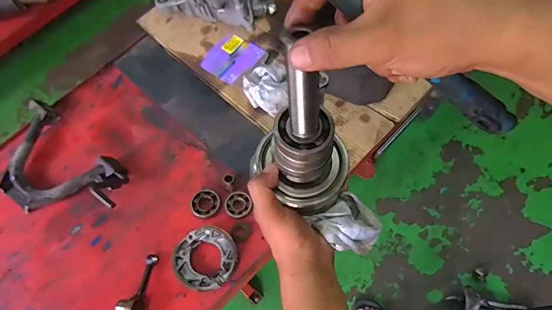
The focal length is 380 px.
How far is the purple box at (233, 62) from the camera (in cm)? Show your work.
Edges: (253, 43), (222, 81)
Real span ~ 11.4 cm
Span in pixels = sqrt((253 - 222)**2 + (81 - 43)**2) = 49 px
Depth = focal length * real span / span in pixels = 380 * 11.4 / 49 = 88.4 cm
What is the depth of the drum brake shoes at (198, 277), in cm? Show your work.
Edges: (172, 258), (238, 258)
Real span ~ 12.7 cm
Span in pixels = 238 - 172 = 66 px
Depth = focal length * real span / span in pixels = 380 * 12.7 / 66 = 73.1 cm
